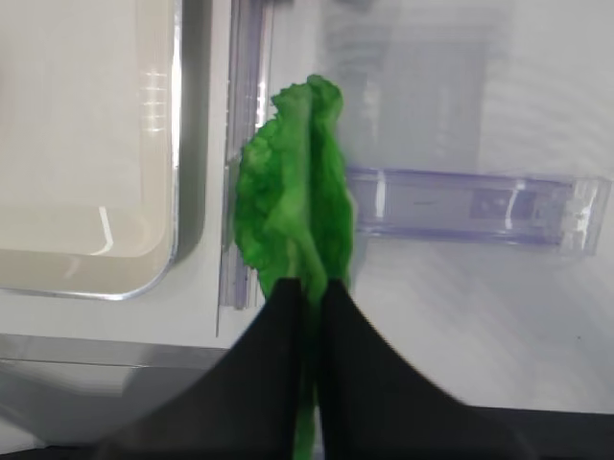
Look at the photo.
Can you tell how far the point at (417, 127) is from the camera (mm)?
220 mm
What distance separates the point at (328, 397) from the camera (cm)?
8.9 cm
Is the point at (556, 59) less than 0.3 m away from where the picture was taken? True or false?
True
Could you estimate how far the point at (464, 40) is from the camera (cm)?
21.0 cm
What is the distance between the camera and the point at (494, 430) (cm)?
5.7 cm
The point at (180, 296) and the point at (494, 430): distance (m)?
0.206 m
